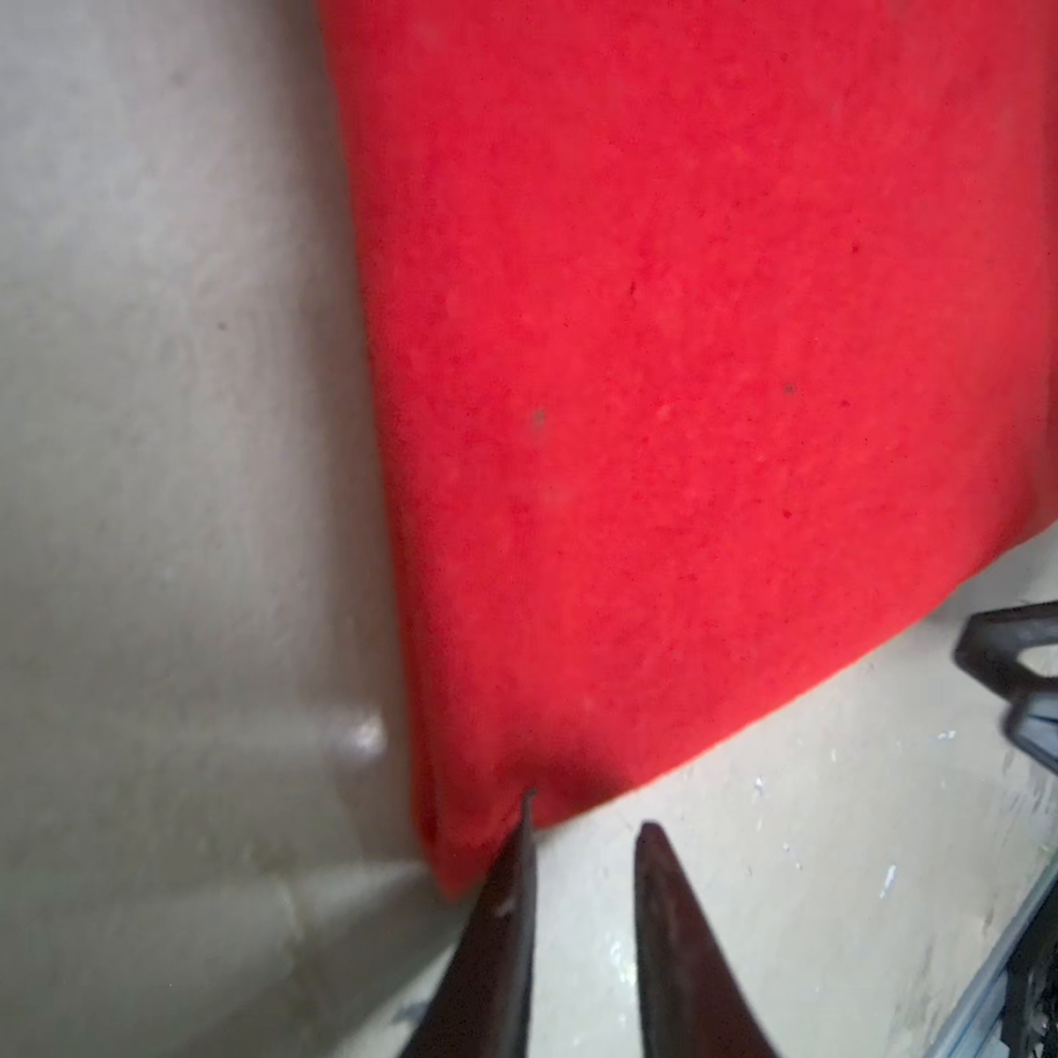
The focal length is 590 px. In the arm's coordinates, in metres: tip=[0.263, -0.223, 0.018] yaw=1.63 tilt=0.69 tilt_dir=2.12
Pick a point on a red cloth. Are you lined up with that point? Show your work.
Red cloth: at (737, 236)
Spot straight below the gripper: (549, 823)
Gap right in the picture ≈ 0.026 m
Gap up in the picture ≈ 0.090 m
Picture right, in the arm's axes = (cos(yaw), sin(yaw)) = (cos(1.63), sin(1.63)) = (-0.059, 0.998)
Picture up, in the arm's axes = (-sin(yaw), cos(yaw)) = (-0.998, -0.059)
Move = gap right × picture right + gap up × picture up = 0.026 × (-0.059, 0.998) + 0.090 × (-0.998, -0.059) = (-0.091, 0.021) m
New position = tip + move = (0.263, -0.223) + (-0.091, 0.021) = (0.172, -0.202) m
Length of the move = √((-0.091)² + 0.021²) = 0.093 m
Lined up (within 0.02 m)? 0.093 ≥ 0.02, so no
